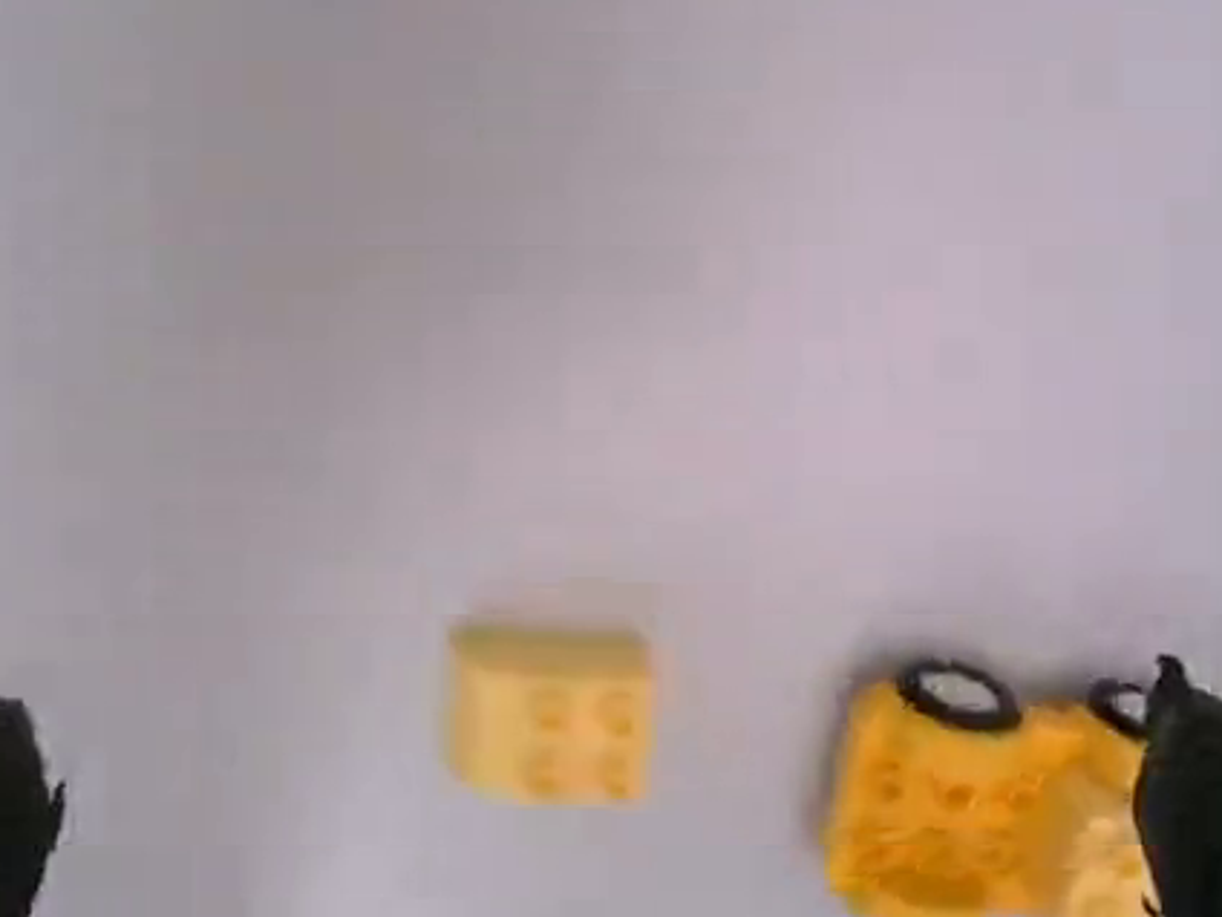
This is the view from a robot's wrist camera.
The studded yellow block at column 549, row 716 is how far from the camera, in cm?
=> 25.4
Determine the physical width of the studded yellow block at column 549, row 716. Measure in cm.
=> 5.0
